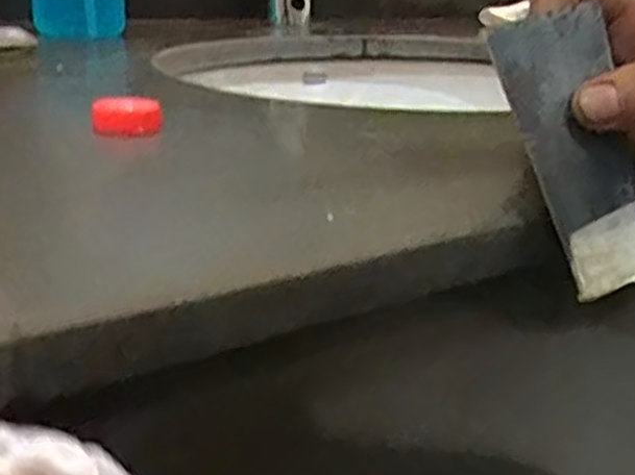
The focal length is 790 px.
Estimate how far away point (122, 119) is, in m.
0.342
